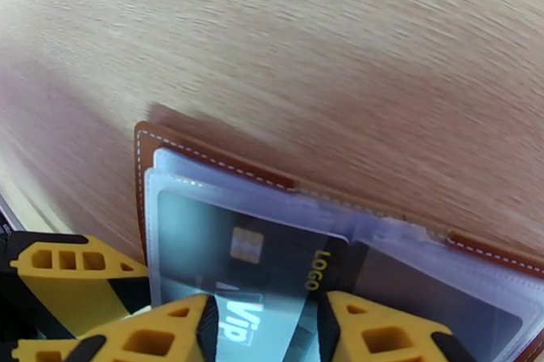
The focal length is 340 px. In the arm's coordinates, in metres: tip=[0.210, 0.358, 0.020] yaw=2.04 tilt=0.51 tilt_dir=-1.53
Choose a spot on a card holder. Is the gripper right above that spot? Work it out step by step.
Card holder: at (519, 294)
Spot straight below the gripper: (281, 298)
Gap right in the picture ≈ 0.072 m
Gap up in the picture ≈ 0.011 m
Picture right, in the arm's axes = (cos(yaw), sin(yaw)) = (cos(2.04), sin(2.04)) = (-0.452, 0.892)
Picture up, in the arm's axes = (-sin(yaw), cos(yaw)) = (-0.892, -0.452)
Move = gap right × picture right + gap up × picture up = 0.072 × (-0.452, 0.892) + 0.011 × (-0.892, -0.452) = (-0.042, 0.059) m
New position = tip + move = (0.210, 0.358) + (-0.042, 0.059) = (0.168, 0.417) m
Length of the move = √((-0.042)² + 0.059²) = 0.072 m
Lined up (within 0.02 m)? 0.072 ≥ 0.02, so no
